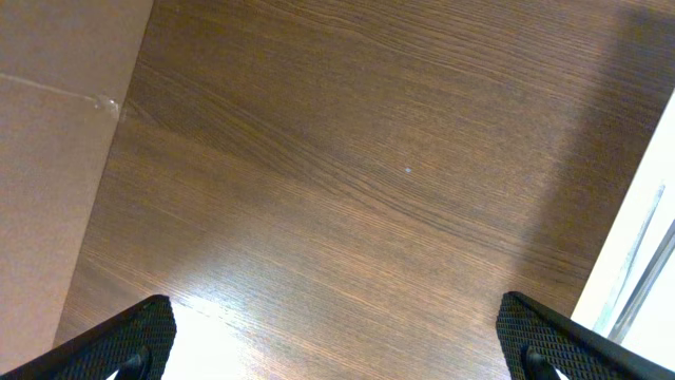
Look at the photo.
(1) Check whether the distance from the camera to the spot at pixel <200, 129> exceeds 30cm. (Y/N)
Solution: Y
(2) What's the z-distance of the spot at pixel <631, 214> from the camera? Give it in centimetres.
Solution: Maybe 28.7cm.
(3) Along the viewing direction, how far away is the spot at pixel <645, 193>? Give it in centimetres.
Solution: About 28.5cm from the camera.
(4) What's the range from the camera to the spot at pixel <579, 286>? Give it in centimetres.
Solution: Its depth is about 34.0cm.
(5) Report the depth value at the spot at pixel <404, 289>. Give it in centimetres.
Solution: About 37.3cm from the camera.
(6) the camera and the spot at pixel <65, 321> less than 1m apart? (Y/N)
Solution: Y
